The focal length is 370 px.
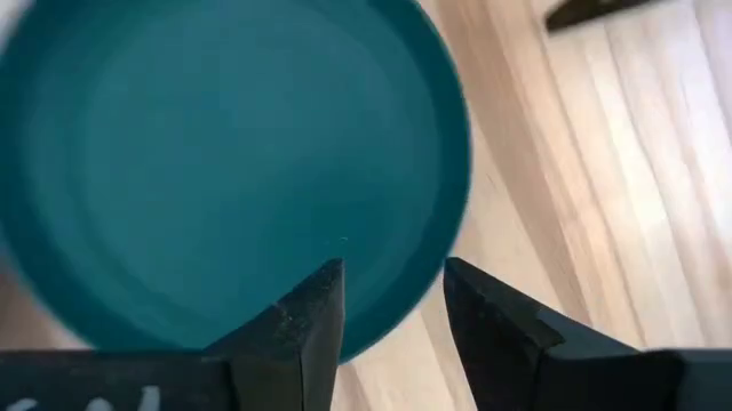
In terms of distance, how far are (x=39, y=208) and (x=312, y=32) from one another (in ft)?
0.488

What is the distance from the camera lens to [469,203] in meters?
0.198

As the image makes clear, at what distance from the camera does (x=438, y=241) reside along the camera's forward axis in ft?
0.592

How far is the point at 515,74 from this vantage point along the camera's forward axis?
0.652 feet

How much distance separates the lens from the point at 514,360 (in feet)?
0.217

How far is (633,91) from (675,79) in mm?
27

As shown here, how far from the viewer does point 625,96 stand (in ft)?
0.673

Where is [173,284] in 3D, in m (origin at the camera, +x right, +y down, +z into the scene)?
(-0.092, 0.037, 0.179)

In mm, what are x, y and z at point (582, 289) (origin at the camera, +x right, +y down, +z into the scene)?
(123, 46, 206)

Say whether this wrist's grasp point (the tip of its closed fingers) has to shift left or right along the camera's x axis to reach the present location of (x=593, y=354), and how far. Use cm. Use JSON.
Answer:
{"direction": "right", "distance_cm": 2.4}

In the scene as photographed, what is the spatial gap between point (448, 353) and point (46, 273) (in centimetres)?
19.6

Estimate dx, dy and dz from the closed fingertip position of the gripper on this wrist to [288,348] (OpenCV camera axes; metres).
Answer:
(-0.022, 0.003, -0.052)

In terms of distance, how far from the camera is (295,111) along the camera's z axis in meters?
0.182

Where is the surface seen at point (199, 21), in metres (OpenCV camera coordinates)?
(-0.077, -0.088, 0.172)

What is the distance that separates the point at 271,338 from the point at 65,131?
0.558 feet

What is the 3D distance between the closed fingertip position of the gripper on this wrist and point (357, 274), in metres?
0.081

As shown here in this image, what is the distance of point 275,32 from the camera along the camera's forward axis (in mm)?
177

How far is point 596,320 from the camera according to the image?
0.207m

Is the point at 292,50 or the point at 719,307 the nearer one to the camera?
the point at 292,50

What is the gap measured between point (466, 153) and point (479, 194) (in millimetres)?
31

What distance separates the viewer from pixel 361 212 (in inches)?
7.38

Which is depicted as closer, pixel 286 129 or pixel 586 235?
pixel 286 129

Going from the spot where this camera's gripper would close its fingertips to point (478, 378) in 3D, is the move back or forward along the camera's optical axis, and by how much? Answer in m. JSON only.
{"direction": "back", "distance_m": 0.028}

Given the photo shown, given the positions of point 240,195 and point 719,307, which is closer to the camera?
point 240,195

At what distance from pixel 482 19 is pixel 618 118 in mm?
94
